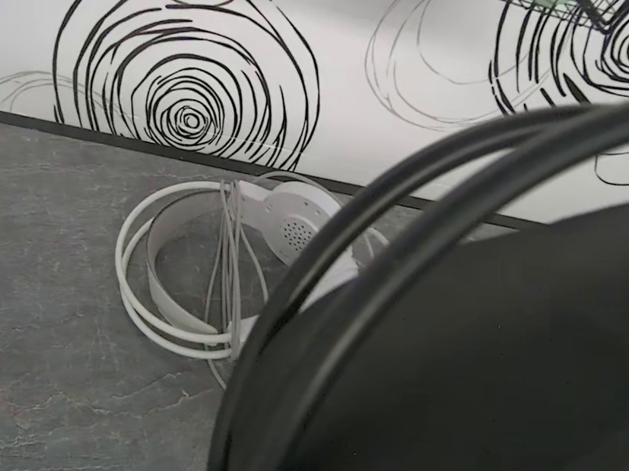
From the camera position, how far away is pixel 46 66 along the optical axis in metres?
0.530

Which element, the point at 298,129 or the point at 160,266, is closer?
the point at 160,266

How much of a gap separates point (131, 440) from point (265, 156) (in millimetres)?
370

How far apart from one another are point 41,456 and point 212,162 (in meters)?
0.368

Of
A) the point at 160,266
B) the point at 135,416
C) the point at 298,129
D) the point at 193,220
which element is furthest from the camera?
the point at 298,129

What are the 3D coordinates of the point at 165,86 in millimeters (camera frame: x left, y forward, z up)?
(176, 567, 164)

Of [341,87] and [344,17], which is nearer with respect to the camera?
[344,17]

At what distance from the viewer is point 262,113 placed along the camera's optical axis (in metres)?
0.608

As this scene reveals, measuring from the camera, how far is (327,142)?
0.645m

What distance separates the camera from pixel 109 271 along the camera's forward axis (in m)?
0.461

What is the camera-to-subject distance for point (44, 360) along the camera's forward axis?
0.392 m

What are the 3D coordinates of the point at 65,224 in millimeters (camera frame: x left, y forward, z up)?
(249, 472, 10)

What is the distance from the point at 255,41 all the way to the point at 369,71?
0.132m

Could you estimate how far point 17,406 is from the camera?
1.197 ft

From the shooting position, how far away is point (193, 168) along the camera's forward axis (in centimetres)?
57.8

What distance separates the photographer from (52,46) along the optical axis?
1.697ft

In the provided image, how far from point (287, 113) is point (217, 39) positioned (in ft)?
0.395
